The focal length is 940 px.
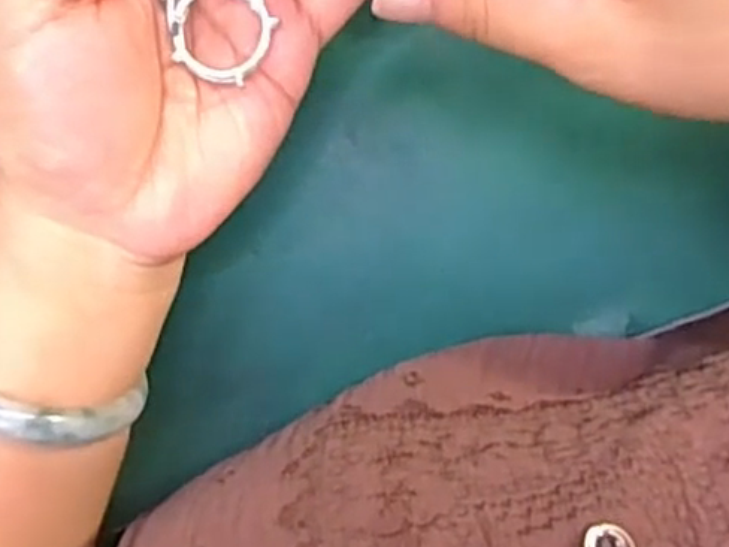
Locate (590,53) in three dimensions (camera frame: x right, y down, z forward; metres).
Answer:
(0.051, -0.050, 0.222)

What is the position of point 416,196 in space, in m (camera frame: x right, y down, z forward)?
(0.017, -0.025, 0.320)

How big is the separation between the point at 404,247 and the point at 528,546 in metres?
0.134

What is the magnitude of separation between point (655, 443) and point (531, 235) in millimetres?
111

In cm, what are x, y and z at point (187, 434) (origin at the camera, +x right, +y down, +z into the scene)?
(-6.0, 5.4, 31.4)

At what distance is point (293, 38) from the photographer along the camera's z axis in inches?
9.53

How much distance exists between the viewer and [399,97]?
1.048 ft

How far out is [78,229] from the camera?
233 millimetres

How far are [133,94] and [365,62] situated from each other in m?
0.115

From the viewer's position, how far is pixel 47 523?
0.271 meters

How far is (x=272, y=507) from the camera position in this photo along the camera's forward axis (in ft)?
0.753

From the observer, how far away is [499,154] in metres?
0.319

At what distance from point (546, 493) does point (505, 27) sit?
0.357ft

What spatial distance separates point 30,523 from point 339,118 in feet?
0.527

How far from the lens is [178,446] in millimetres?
313

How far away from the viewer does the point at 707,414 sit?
0.229 meters

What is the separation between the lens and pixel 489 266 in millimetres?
322
